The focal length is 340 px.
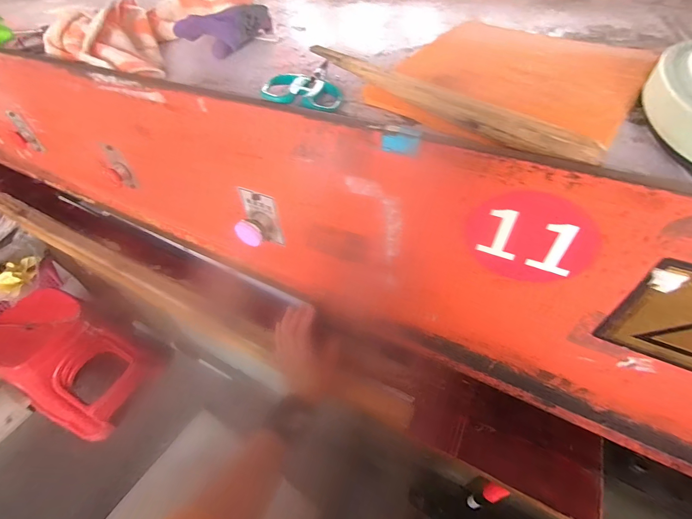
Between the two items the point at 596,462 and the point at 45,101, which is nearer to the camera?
the point at 596,462

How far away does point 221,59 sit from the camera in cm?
47.3

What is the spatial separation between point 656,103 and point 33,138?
984 mm

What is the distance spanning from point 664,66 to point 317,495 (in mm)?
1386

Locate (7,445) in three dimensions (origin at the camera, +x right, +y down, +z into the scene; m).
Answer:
(-1.336, 0.727, 1.309)

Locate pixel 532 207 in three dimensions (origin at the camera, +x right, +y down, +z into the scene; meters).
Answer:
(0.144, -0.041, 0.263)

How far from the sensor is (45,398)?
112.1 cm

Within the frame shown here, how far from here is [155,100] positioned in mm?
385

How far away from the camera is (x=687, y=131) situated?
0.819ft

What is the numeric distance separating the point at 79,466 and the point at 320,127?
1.650 m

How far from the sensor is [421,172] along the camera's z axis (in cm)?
28.5

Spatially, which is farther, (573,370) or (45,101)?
(45,101)

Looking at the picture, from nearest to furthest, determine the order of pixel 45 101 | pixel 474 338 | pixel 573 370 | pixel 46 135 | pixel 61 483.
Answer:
pixel 573 370
pixel 474 338
pixel 45 101
pixel 46 135
pixel 61 483

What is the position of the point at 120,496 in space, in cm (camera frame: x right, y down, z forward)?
(-83.4, 86.8, 125.2)

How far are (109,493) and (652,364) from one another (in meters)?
1.669

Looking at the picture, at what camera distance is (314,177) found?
1.140ft

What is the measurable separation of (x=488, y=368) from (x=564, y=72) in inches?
13.62

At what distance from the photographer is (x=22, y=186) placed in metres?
0.862

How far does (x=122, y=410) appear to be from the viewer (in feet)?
4.413

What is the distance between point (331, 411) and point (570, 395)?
3.408 ft

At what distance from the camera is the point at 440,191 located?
0.292 meters

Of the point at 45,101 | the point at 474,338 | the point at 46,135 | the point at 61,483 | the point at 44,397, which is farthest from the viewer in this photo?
the point at 61,483

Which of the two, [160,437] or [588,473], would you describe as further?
[160,437]
